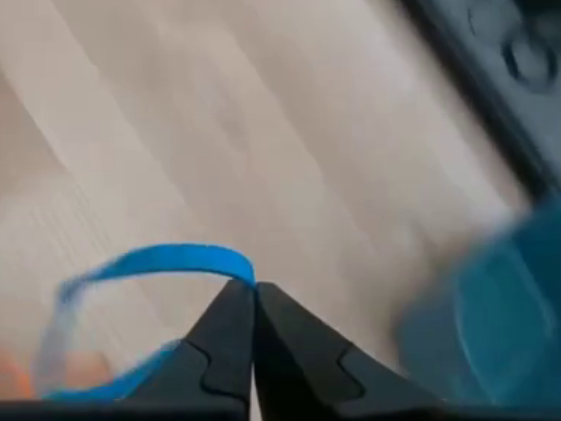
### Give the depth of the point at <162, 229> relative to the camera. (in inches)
The camera is 9.9in from the point at <162, 229>.

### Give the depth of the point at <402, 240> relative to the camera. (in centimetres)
Roughly 33.1cm from the viewpoint.

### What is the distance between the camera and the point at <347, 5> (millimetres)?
The camera is 378mm from the point at <347, 5>.

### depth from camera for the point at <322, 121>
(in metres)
Around 0.329m.

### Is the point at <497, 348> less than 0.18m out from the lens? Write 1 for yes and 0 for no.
0

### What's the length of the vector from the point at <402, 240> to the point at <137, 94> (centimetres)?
Approximately 19.2cm.

